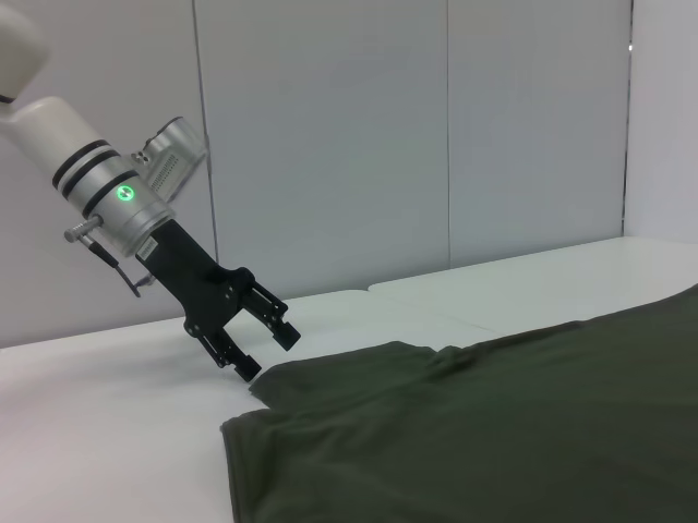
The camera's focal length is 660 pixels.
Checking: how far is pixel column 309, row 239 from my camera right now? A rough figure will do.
Approximately 37 in.
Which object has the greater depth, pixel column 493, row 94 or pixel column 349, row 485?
Pixel column 493, row 94.
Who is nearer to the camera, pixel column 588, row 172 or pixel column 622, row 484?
Pixel column 622, row 484.
